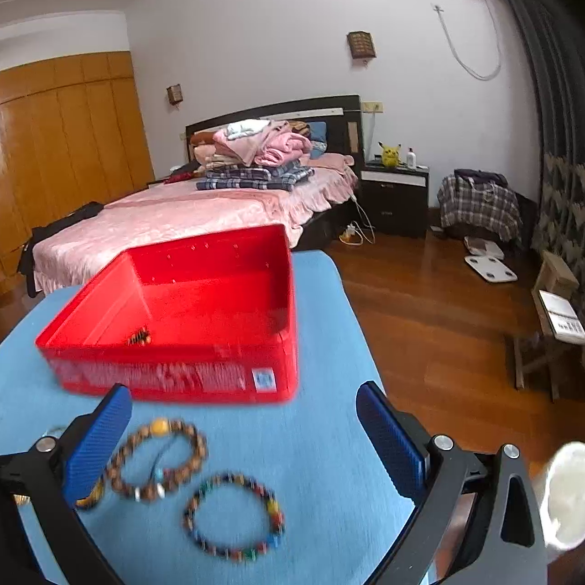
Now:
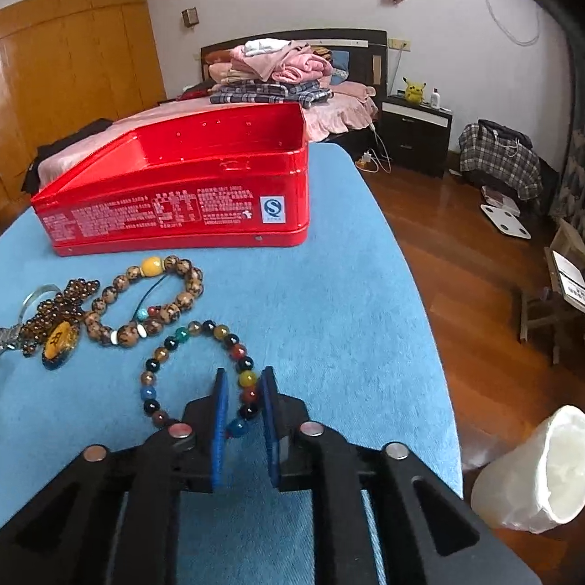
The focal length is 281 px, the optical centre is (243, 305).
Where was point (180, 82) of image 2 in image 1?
[167, 163]
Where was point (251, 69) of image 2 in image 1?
[234, 153]
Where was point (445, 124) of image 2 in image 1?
[422, 183]
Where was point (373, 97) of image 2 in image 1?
[351, 166]
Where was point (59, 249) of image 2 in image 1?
[67, 387]
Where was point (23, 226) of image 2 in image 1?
[23, 340]
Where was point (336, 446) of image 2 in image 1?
on the gripper
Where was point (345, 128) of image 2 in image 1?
[328, 205]
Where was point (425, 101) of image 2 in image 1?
[401, 162]
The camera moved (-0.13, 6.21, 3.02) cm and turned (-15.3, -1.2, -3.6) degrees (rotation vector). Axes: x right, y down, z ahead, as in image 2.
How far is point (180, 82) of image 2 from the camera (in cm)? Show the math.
Same point in image 1: (167, 163)
Lens distortion: too large to triangulate
Depth by eye ≈ 260.7 cm
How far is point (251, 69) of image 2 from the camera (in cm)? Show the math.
Same point in image 1: (234, 153)
Lens distortion: too large to triangulate
Depth by eye ≈ 99.3 cm
